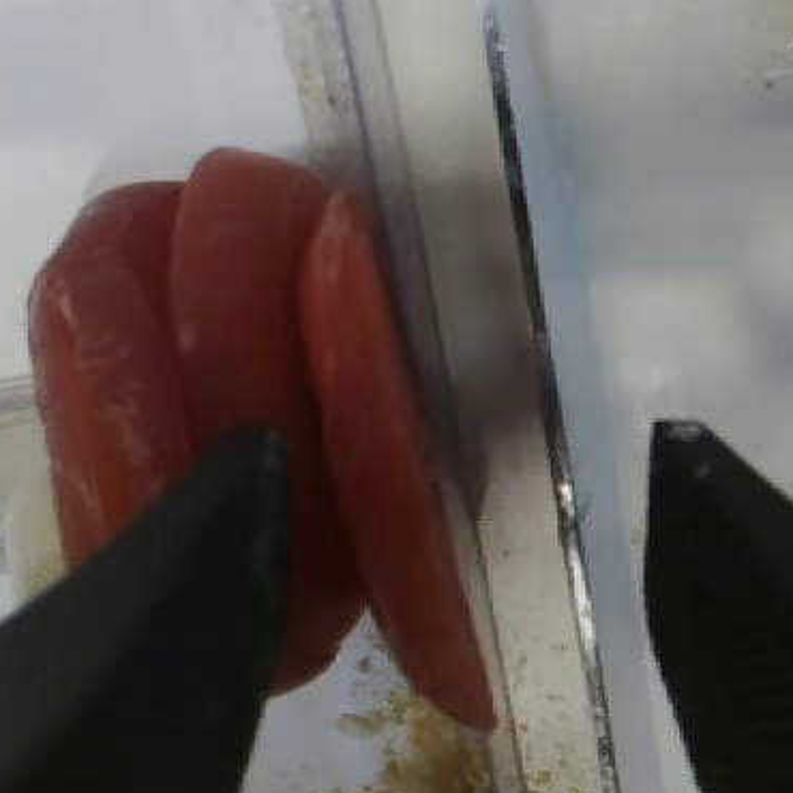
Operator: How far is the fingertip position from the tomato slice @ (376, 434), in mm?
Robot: Around 20mm.
